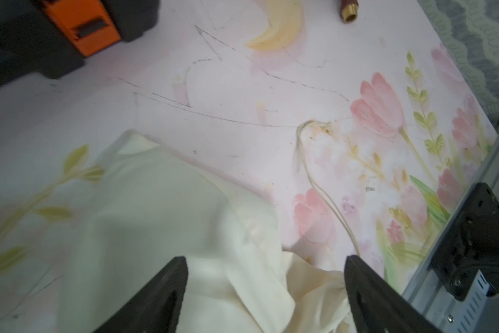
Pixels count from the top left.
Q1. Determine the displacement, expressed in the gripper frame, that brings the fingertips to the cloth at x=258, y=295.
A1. left: 0.6 centimetres; down: 8.1 centimetres; forward: 3.2 centimetres

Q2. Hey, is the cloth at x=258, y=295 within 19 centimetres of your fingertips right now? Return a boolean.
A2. true

